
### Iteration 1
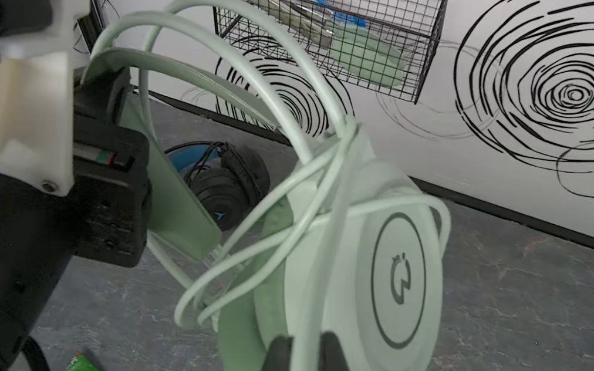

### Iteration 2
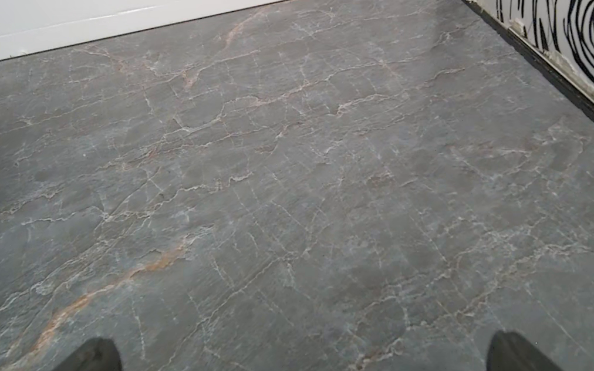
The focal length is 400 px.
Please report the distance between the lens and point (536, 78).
Seen from the camera, point (536, 78) lies at a depth of 0.285 meters.

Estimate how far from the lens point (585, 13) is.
Point (585, 13) has a depth from the camera of 0.309 meters.

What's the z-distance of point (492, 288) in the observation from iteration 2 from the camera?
The depth of point (492, 288) in the observation from iteration 2 is 0.200 meters.

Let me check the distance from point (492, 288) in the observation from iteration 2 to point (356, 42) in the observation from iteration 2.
The vector from point (492, 288) in the observation from iteration 2 to point (356, 42) in the observation from iteration 2 has a length of 0.226 meters.

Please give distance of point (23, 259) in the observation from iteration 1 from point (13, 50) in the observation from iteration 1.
The direct distance between point (23, 259) in the observation from iteration 1 and point (13, 50) in the observation from iteration 1 works out to 0.074 meters.

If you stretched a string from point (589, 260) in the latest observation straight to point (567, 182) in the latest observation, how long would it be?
Measured in 3D, the distance from point (589, 260) in the latest observation to point (567, 182) in the latest observation is 0.047 meters.

